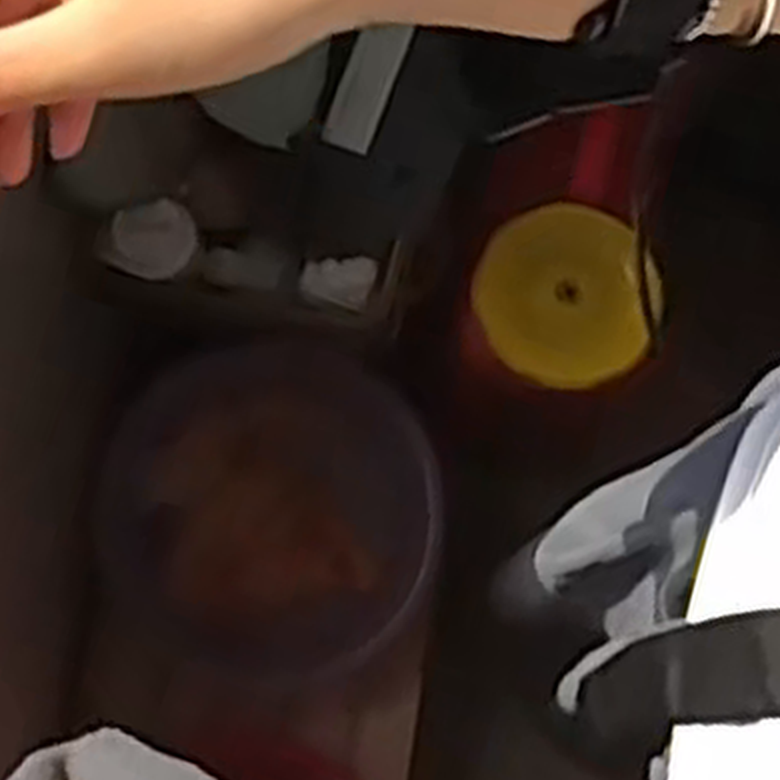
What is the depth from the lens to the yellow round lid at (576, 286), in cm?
97.9
